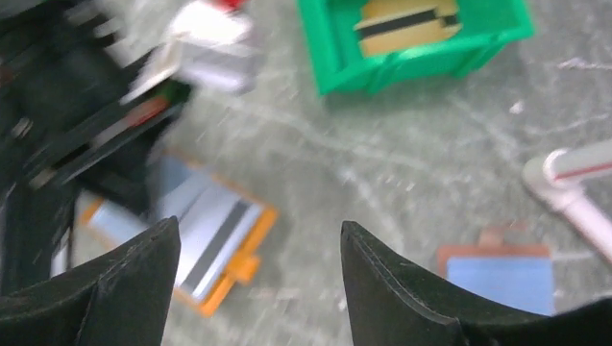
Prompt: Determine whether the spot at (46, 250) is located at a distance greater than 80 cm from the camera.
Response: no

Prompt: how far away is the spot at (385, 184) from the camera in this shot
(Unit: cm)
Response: 40.8 cm

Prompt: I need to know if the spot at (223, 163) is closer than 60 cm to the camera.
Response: yes

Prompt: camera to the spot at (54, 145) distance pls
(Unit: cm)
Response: 22.4 cm

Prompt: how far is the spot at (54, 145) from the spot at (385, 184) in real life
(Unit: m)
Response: 0.286 m

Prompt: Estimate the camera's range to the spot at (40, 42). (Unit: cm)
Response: 20.7 cm

